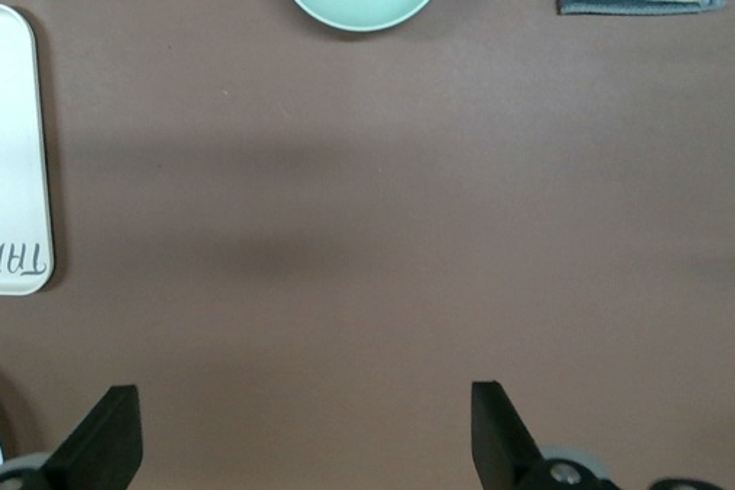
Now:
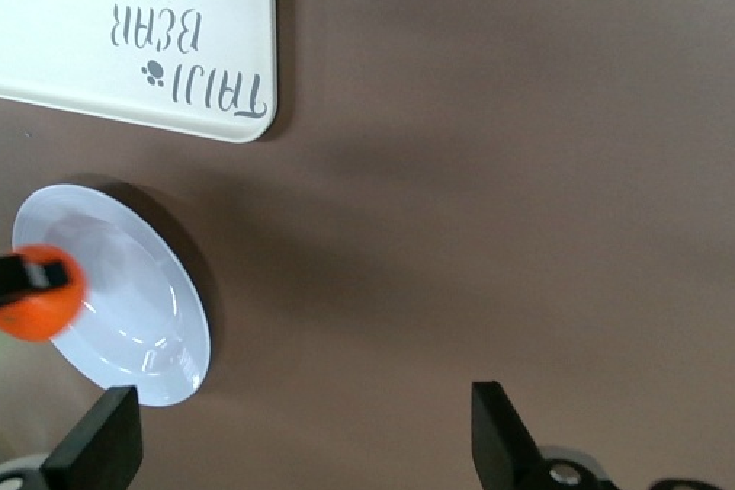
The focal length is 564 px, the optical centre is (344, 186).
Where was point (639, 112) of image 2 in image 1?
[279, 234]
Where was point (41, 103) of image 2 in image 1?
out of view
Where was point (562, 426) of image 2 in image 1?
[289, 460]
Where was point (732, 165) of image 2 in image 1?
[332, 257]
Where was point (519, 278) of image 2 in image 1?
[237, 355]
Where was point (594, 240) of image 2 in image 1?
[275, 318]
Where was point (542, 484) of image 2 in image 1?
on the gripper
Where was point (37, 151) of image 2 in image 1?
out of view
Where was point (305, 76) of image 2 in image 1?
[74, 239]
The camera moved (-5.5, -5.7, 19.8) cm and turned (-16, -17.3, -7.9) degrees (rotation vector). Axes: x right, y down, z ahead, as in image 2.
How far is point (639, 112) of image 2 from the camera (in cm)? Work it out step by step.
Same point in image 1: (279, 234)
Lens distortion: small
Without the rotation = (279, 234) rotated by (16, 17.3, 7.9) degrees = (457, 76)
Parallax in x = 457 − 639 = -182 px
Pixels from centre = 457 − 344 = 113 px
Depth = (focal length × move right − pixels from centre × move ahead) / parallax = (564 × (-5.5) − 113 × 19.8) / (-182) = (-3102 − 2237.4) / (-182) = -5339.4 / (-182) = 29.3 cm
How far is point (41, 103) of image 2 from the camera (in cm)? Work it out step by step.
Same point in image 1: out of view, so can't triangulate
Depth by eye ≈ 46.3 cm
